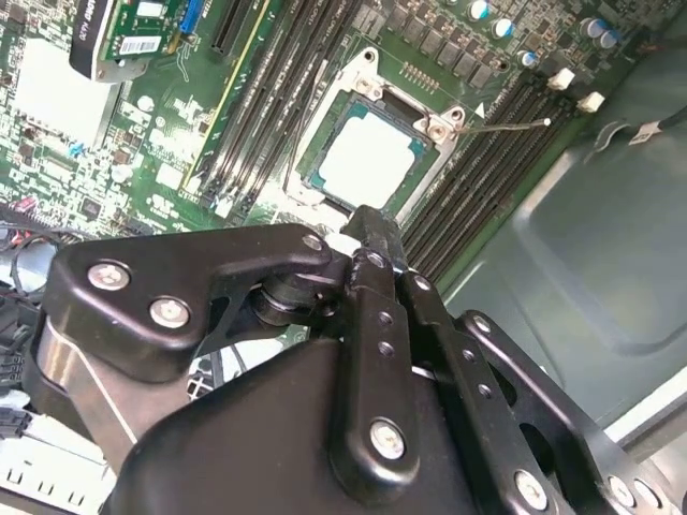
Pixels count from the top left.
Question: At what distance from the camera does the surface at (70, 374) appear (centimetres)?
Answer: About 6.8 cm.

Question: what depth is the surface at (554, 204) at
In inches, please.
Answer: Somewhere near 9.1 in.

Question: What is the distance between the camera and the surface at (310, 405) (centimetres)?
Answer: About 7.0 cm from the camera.

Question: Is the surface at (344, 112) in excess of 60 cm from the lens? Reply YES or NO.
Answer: NO.

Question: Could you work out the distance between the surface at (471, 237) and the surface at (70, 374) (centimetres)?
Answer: Best guess: 23.1 cm.

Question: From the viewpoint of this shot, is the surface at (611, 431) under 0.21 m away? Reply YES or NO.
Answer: YES.

